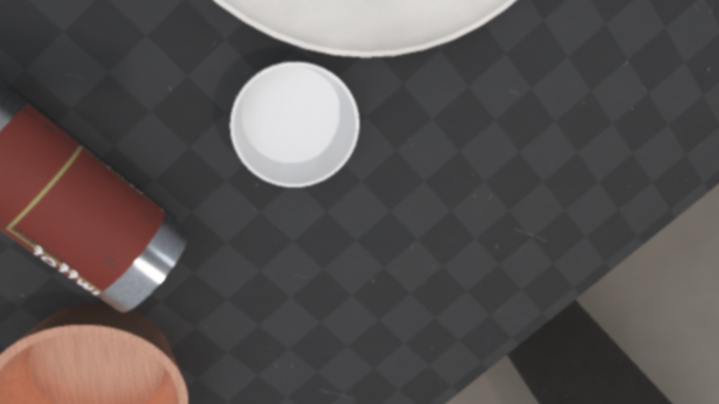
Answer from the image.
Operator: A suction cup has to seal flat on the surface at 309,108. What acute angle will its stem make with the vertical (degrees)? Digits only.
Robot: 0
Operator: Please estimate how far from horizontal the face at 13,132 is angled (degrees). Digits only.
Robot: 51
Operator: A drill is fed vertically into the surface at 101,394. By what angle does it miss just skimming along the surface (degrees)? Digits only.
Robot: 90
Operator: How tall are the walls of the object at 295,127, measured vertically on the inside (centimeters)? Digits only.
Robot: 1.9
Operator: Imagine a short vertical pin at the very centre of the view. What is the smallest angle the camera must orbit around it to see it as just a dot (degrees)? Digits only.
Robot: 25
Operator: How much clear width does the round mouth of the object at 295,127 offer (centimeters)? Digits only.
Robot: 5.8
